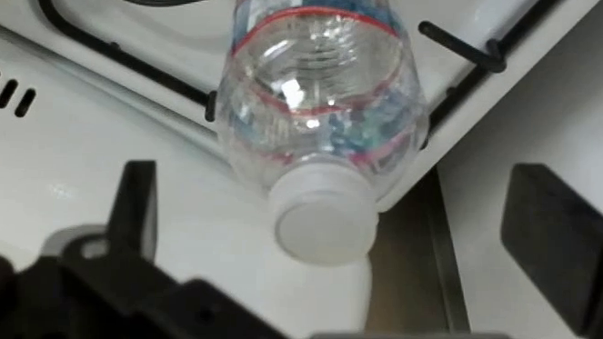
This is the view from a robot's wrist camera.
Q1. Between the spot at pixel (440, 108) and the spot at pixel (378, 134), which is nearer the lens? Format: JSON
A1. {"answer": "spot at pixel (378, 134)"}

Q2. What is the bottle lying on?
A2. a white stove top with black grates

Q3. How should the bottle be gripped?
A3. Close the jaws gently around its sides so the thin, clear plastic isn't crushed.

Q4. From where the camera sits, does the cap at (326, 234) lie nearer than the spot at pixel (498, 31)? Format: JSON
A4. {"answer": true}

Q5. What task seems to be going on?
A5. picking up or placing a plastic bottle

Q6. Please determine how far apart the spot at pixel (440, 108) and the spot at pixel (378, 134) are. Use m. Format: JSON
A6. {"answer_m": 0.201}

